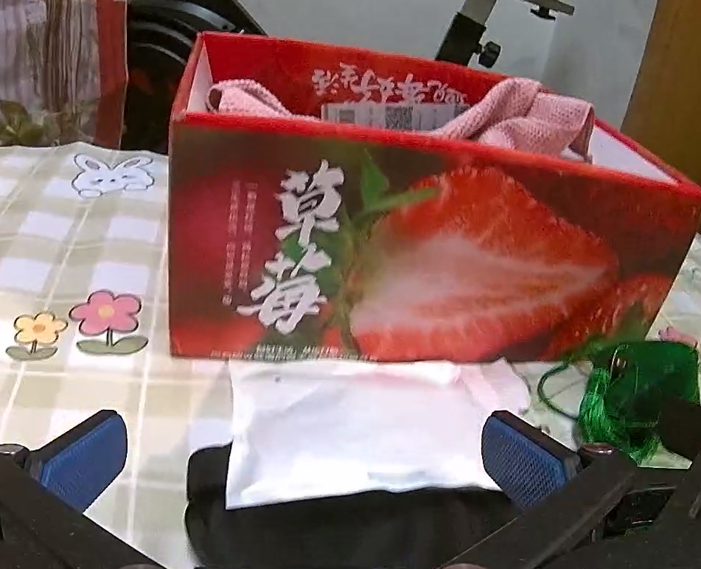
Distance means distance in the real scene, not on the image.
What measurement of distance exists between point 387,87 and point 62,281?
0.291m

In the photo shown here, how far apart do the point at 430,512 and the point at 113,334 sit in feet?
0.615

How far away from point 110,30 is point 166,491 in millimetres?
883

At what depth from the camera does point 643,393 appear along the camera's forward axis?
258mm

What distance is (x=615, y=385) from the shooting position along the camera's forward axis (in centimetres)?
27.0

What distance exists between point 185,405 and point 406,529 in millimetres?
120

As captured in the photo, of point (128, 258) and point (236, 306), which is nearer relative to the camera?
point (236, 306)

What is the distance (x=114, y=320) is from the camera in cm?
28.5

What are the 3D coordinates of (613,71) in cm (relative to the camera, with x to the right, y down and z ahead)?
(50.4, -39.8, 90.0)

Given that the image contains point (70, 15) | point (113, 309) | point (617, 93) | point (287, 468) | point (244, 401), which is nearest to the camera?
point (287, 468)

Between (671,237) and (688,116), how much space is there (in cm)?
54.1

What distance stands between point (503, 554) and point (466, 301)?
8.77 inches

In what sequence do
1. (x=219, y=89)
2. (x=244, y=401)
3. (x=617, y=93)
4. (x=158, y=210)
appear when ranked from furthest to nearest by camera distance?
(x=617, y=93) → (x=158, y=210) → (x=219, y=89) → (x=244, y=401)

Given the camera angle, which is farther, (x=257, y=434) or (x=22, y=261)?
(x=22, y=261)

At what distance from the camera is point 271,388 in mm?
267

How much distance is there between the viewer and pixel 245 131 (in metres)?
0.212

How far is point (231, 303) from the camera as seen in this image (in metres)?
0.258

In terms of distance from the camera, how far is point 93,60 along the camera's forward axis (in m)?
0.809

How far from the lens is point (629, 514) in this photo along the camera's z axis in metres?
0.086

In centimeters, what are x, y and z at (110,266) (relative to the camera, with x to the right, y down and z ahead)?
(-15.1, -1.2, 32.4)

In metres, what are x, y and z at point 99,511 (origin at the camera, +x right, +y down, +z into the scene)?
(-0.098, 0.091, 0.190)

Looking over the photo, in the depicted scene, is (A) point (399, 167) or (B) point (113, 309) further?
(B) point (113, 309)

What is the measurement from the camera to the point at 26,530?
64 mm
